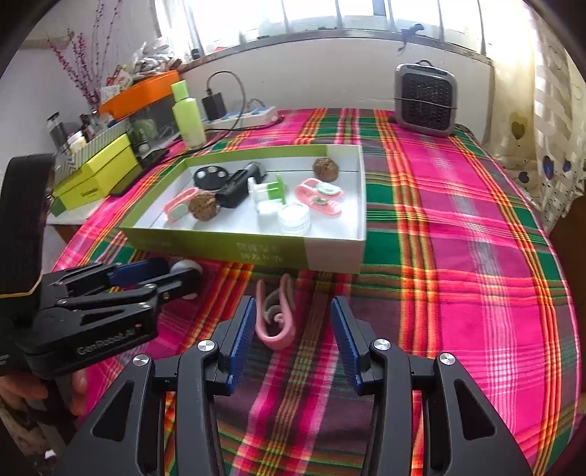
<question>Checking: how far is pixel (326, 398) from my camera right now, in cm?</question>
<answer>10.5 cm</answer>
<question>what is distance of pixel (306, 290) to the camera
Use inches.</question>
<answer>6.1 in</answer>
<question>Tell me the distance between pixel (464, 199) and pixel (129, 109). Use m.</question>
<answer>0.764 m</answer>
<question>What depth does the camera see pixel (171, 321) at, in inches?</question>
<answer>6.0 in</answer>
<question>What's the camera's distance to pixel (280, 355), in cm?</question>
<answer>12.7 cm</answer>
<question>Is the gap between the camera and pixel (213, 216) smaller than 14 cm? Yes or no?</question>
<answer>no</answer>
